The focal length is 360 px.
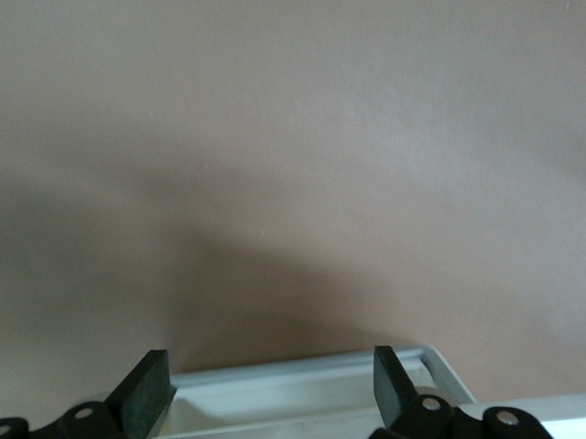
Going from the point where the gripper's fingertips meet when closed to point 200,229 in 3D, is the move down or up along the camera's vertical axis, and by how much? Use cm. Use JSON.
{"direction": "up", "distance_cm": 5.7}

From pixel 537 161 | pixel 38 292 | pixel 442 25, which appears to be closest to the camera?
pixel 442 25

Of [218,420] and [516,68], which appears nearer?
[516,68]

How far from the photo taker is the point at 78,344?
0.36m

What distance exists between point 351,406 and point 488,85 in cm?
31.6

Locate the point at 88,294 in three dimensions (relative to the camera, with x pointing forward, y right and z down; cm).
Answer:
(34.5, -20.4, 6.9)

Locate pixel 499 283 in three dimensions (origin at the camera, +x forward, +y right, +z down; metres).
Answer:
(0.351, 0.203, 0.059)

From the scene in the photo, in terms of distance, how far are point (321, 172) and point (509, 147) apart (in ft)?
0.56

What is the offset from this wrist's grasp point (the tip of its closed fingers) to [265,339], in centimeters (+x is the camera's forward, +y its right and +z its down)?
(19.8, -2.1, 5.7)

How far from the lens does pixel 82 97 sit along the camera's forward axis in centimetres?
29.9

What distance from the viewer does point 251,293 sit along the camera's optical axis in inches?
13.74

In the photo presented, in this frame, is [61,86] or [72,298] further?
[72,298]

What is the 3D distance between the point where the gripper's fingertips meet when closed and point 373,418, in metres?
0.17

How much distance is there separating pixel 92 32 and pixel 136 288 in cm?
22.7

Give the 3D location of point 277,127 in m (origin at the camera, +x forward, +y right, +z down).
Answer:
(0.309, -0.016, -0.084)

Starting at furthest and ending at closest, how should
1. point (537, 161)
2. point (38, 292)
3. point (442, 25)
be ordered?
point (38, 292), point (537, 161), point (442, 25)

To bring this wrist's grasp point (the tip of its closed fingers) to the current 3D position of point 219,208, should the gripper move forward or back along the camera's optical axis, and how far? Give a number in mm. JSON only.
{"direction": "forward", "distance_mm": 163}

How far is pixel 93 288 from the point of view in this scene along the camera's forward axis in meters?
0.34

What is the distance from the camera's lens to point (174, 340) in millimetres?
360

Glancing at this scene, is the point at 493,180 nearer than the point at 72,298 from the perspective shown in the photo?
Yes

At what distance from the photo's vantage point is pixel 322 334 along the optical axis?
0.36 m

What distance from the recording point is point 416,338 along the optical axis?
365 mm

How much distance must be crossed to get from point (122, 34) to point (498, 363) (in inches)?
18.80

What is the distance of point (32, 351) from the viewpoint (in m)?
0.36

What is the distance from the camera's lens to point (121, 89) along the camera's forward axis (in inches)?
11.73

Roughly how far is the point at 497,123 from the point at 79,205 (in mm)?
385

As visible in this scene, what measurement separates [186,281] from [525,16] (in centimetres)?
37.7
